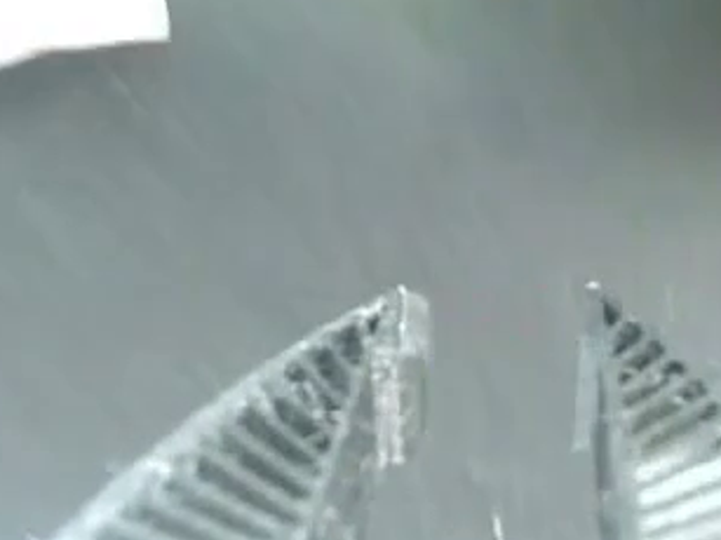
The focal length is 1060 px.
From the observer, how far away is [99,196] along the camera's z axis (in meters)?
0.204

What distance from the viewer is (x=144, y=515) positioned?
0.313 ft

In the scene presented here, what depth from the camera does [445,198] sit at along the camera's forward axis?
0.203 metres

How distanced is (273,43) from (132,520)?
124mm

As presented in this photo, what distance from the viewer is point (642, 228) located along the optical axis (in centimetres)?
20.3

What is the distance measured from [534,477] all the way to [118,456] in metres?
0.077

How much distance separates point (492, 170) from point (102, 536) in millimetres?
125

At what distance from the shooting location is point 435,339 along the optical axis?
0.671 ft

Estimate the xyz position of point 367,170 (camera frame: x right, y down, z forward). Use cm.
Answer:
(0.1, -1.9, 20.3)

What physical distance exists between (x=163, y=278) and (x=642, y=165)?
0.093 meters

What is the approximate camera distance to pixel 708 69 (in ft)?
0.658

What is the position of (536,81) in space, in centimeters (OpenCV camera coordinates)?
(3.4, -3.6, 20.1)

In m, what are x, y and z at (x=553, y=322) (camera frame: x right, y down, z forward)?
(0.037, 0.010, 0.204)

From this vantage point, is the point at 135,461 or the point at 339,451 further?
the point at 135,461

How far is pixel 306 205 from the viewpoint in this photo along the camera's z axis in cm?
20.3

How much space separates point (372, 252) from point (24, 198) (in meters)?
0.065

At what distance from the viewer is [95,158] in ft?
0.667

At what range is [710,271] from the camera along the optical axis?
20.3 cm

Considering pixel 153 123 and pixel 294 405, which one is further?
pixel 153 123

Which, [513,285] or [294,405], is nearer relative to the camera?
[294,405]

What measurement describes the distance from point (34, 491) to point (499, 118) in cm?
11.0
